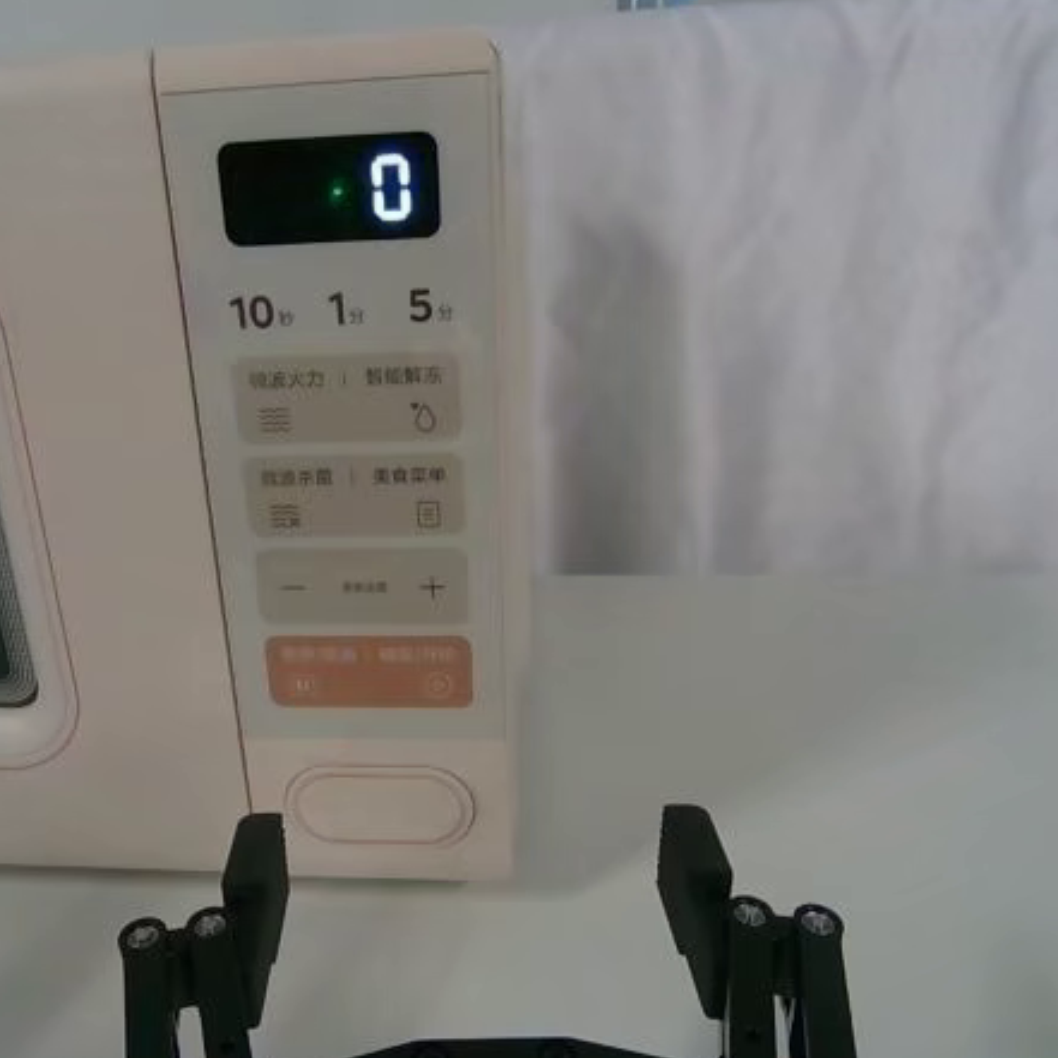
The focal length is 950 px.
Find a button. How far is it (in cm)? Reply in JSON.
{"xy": [341, 804], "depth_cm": 28.8}
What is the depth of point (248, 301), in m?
0.236
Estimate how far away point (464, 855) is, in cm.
29.2
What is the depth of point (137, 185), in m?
0.230
